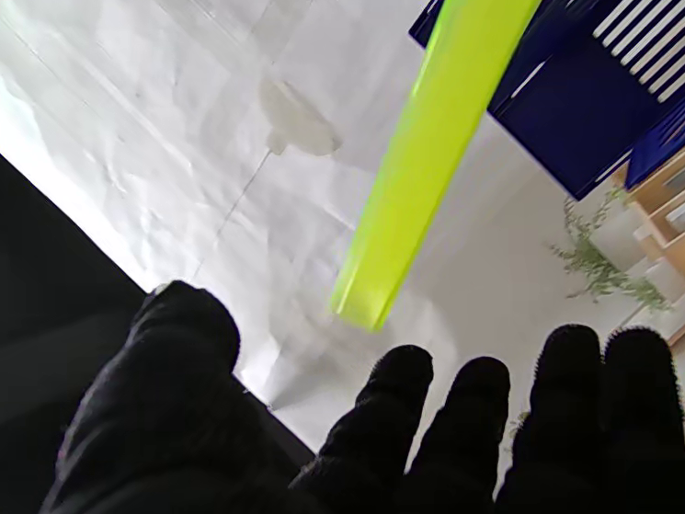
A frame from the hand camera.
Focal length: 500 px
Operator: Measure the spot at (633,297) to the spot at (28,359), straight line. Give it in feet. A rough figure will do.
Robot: Measured point to point, the spot at (633,297) and the spot at (28,359) are 8 ft apart.
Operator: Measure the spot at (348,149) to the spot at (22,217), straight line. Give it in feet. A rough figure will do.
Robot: Measured point to point, the spot at (348,149) and the spot at (22,217) are 9 ft apart.
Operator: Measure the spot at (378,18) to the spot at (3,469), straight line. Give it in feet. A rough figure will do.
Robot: Measured point to point, the spot at (378,18) and the spot at (3,469) are 8 ft apart.
